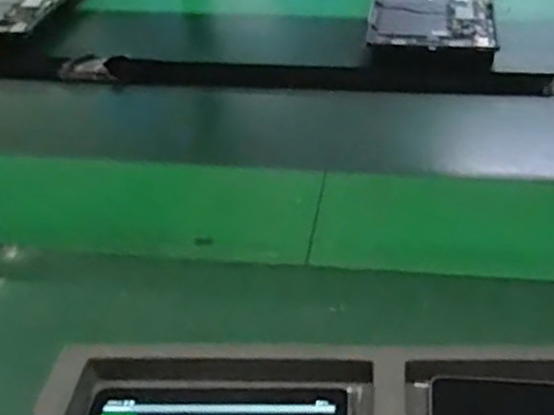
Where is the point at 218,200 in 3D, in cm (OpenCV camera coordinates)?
(-5.1, -0.7, 60.3)

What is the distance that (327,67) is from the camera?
0.82 meters

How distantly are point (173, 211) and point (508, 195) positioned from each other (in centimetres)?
30.6

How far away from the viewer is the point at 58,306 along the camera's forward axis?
52.1cm

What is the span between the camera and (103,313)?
0.51 meters

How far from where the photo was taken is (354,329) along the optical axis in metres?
0.48

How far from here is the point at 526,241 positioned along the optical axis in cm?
52.5

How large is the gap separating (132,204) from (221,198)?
0.08 meters

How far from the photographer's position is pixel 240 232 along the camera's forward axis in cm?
58.0

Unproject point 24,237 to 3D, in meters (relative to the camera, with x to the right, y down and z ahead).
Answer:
(-0.218, 0.025, 0.598)

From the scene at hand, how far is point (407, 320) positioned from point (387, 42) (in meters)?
0.42

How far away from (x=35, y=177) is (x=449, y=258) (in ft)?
1.27

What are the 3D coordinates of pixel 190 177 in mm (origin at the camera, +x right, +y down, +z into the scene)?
(-80, -29, 621)

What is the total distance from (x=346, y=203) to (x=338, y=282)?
0.09 metres

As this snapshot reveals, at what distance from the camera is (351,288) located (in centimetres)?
50.1

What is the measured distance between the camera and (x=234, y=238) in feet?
1.89

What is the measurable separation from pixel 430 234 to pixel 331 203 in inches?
3.68

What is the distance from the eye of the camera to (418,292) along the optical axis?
49.2cm
